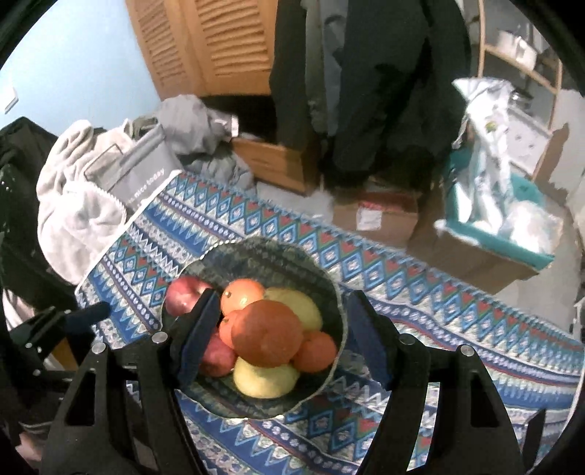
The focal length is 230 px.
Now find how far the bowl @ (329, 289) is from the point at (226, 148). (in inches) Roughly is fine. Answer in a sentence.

The straight-line distance between the point at (226, 148) and the bowl @ (329, 289) is 31 inches.

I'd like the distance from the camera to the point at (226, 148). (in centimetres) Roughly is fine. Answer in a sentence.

From where the picture was taken, the point at (226, 148) is about 86 centimetres away.

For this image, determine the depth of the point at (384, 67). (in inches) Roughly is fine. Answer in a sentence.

Measured from the camera, the point at (384, 67) is 11 inches away.

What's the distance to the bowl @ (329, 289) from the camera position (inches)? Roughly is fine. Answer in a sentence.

The distance from the camera to the bowl @ (329, 289) is 10 inches.

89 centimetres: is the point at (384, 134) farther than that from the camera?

Nope.

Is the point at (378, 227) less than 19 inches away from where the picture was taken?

Nope.

